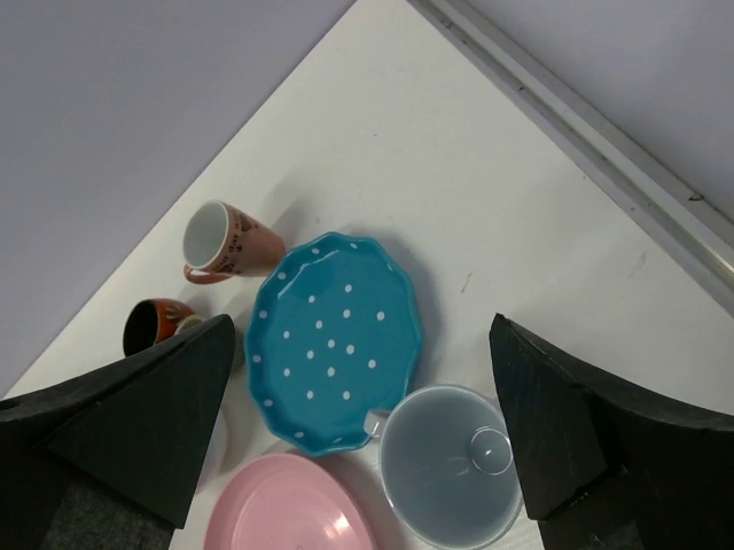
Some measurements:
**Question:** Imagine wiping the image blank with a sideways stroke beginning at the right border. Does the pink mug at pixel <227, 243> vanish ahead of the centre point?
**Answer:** no

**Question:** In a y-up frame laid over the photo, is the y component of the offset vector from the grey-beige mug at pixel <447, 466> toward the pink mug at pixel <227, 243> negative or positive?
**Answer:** positive

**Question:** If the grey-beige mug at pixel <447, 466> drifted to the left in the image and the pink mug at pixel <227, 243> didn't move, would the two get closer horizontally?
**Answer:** yes

